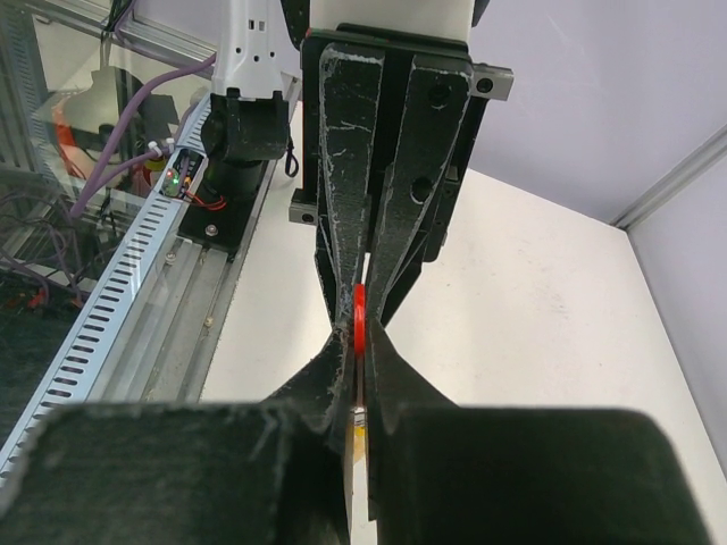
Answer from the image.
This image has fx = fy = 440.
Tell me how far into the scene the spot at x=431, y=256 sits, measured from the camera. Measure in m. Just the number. 0.222
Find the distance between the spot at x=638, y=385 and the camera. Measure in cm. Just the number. 64.9
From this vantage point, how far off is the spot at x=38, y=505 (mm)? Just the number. 30
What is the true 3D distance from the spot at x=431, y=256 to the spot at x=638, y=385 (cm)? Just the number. 59.4
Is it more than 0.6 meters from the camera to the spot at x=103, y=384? nope
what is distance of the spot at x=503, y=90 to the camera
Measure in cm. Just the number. 16.4
